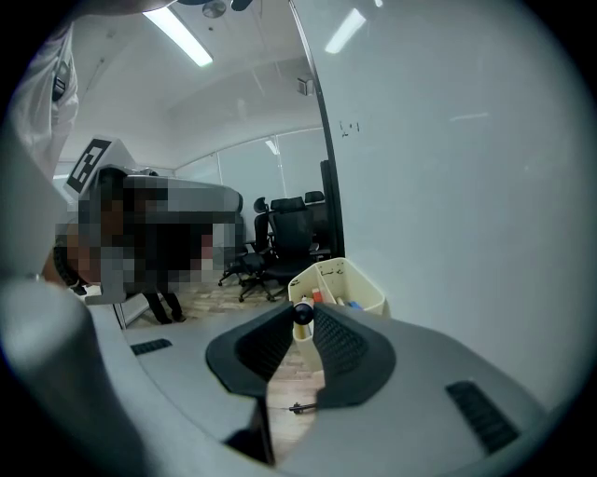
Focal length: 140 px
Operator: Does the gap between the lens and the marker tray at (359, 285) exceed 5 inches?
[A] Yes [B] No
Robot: [A] Yes
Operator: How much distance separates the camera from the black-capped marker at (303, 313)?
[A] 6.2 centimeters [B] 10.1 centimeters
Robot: [B] 10.1 centimeters
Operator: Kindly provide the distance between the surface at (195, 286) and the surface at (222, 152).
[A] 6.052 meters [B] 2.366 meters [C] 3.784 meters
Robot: [B] 2.366 meters
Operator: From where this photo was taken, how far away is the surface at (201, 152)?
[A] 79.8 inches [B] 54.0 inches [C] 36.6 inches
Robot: [A] 79.8 inches
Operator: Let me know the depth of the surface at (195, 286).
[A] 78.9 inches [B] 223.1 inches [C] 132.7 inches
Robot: [A] 78.9 inches
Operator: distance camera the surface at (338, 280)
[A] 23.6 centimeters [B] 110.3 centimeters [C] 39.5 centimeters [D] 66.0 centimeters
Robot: [A] 23.6 centimeters
